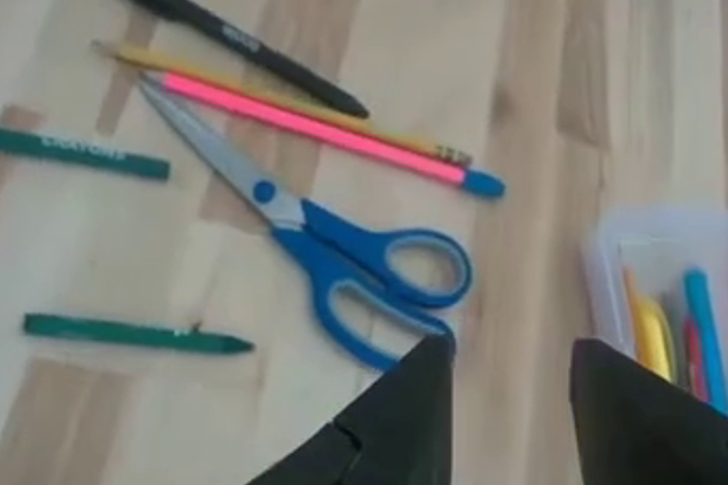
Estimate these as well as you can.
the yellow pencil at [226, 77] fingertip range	27.1 cm.
